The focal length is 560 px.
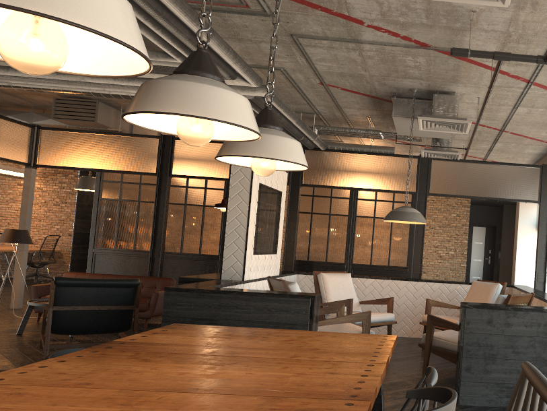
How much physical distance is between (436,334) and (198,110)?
4.21 m

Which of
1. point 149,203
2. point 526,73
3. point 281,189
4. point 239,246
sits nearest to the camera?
point 526,73

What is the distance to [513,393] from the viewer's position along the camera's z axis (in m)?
1.07

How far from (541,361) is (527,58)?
7.99ft

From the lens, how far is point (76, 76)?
6.55 m

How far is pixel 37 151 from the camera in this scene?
10.2 meters

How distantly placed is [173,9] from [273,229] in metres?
3.31

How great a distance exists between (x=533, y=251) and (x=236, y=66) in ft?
28.5

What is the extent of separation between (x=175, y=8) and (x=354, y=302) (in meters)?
4.29

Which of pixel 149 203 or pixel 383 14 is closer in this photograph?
pixel 383 14

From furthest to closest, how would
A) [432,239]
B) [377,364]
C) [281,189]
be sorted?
[432,239] → [281,189] → [377,364]

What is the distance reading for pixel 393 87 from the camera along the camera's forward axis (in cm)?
648

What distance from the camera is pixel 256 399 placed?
1.71 m

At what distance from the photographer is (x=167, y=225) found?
1073 centimetres

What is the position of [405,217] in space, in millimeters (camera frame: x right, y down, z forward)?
(1387, 129, 6085)

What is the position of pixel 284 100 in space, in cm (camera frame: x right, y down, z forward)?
(16, -138, 787)

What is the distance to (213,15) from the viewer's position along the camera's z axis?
5.22m

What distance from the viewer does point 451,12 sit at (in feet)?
13.8

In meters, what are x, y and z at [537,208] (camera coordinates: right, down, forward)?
(5.63, 0.03, 11.41)

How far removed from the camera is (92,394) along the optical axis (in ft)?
5.93

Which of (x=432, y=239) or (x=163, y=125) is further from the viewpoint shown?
(x=432, y=239)

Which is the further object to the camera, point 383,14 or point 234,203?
point 234,203

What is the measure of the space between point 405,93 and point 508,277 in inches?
365
